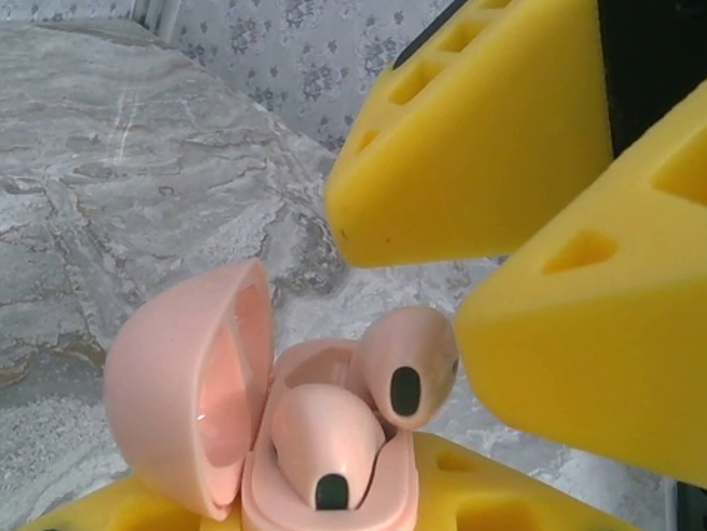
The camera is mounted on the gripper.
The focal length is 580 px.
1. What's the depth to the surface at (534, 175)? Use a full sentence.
In this image, the depth of the surface at (534, 175) is roughly 10.7 centimeters.
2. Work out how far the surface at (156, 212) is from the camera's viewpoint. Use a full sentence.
The surface at (156, 212) has a depth from the camera of 42.6 centimeters.
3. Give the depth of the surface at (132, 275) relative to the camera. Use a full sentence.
Seen from the camera, the surface at (132, 275) lies at a depth of 36.8 centimeters.
